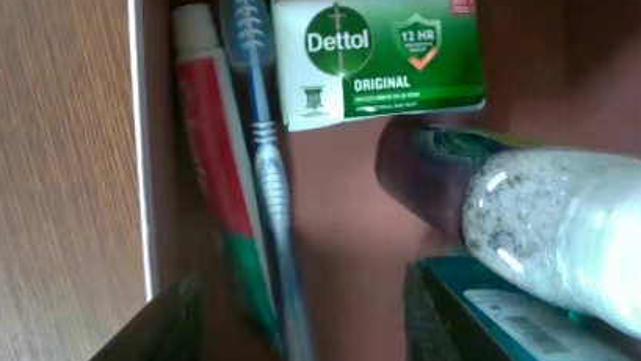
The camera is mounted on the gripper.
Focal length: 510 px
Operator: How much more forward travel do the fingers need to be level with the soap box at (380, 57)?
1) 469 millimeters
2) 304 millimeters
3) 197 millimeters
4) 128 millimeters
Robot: 4
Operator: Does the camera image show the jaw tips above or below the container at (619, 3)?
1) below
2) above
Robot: 1
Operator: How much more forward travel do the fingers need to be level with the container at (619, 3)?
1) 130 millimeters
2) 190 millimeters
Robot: 1
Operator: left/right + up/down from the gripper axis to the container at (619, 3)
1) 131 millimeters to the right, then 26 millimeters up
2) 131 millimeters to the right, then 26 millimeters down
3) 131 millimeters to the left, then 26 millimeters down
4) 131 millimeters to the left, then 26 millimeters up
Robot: 1
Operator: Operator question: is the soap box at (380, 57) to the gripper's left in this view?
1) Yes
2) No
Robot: 2
